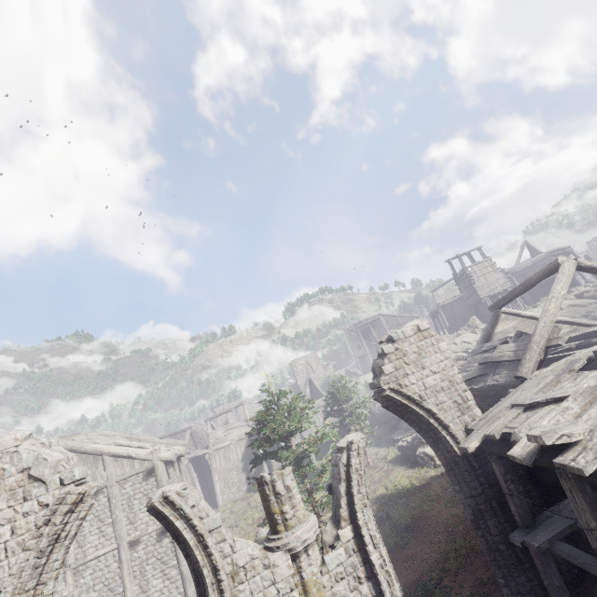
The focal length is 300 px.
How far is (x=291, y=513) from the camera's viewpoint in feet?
24.2

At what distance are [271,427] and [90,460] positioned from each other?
10.5m

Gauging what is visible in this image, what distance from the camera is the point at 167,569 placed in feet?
48.8

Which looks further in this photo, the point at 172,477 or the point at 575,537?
the point at 172,477

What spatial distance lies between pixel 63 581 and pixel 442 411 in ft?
62.9

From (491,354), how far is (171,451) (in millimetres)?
18343

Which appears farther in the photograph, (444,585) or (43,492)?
(444,585)

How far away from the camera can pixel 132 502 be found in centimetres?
1573

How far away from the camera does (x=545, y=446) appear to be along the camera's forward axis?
5.66 metres

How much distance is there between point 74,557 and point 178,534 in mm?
13592

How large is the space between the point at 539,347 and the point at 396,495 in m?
13.2

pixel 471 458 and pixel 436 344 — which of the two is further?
pixel 436 344

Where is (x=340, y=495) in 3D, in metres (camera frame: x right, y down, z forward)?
(1.12, 5.22, 7.89)

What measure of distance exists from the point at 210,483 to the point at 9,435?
3645cm

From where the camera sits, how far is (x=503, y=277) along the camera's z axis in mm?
33000

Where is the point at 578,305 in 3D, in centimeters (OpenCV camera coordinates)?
(2264, 57, 2411)

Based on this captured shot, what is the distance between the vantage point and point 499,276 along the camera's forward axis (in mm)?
33062

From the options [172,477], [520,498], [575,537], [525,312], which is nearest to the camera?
[520,498]

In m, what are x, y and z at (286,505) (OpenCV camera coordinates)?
(-0.29, 5.12, 7.40)

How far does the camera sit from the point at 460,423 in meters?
9.76

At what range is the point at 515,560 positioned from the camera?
8.30 metres

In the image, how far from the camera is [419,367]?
33.4 feet

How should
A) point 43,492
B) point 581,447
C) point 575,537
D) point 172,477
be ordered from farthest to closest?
point 172,477, point 575,537, point 43,492, point 581,447
